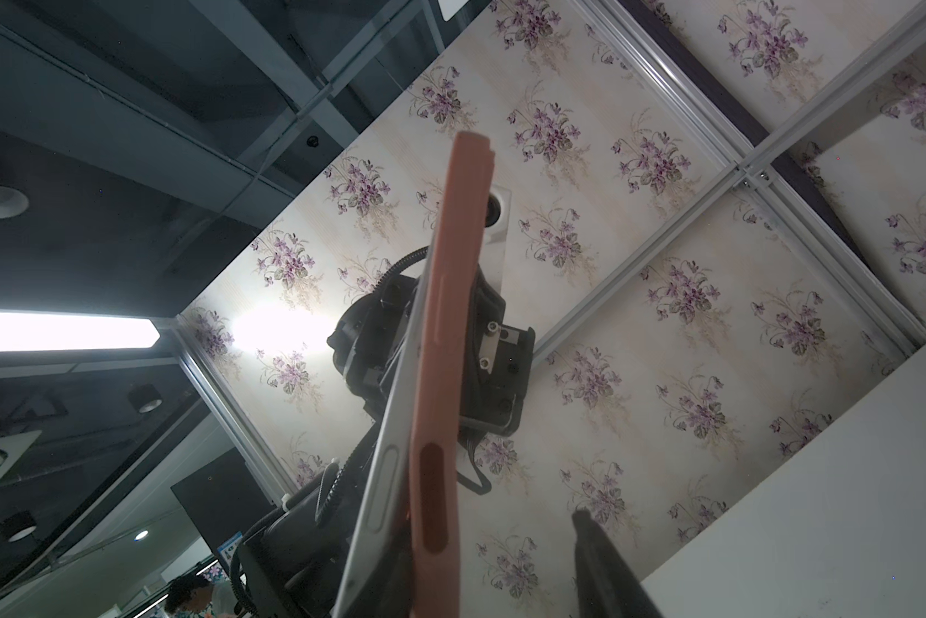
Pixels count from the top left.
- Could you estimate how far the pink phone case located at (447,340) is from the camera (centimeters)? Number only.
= 9.2
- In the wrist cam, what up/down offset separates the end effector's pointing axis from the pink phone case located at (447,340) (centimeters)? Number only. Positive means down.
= -4.3
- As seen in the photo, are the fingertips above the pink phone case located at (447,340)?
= no
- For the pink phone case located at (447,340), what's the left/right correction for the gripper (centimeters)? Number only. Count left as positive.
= +1.2
